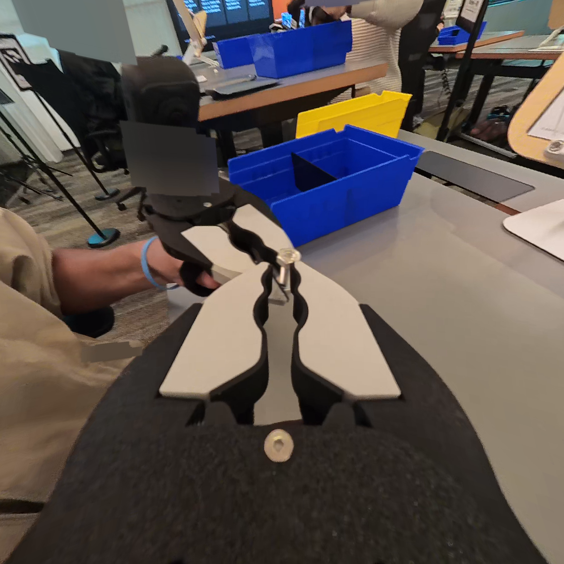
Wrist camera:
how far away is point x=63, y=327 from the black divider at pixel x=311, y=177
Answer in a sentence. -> That's roughly 17.8 in.
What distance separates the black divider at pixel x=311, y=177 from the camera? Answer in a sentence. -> I'd say 18.5 in.
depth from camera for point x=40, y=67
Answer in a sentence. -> Its depth is about 58.3 in.
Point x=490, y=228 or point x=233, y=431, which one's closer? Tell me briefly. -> Point x=233, y=431, it seems.
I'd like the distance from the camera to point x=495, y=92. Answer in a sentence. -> Its depth is about 126.7 in.
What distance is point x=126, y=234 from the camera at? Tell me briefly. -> Around 77.1 in.
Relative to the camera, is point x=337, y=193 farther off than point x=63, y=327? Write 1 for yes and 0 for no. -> 1
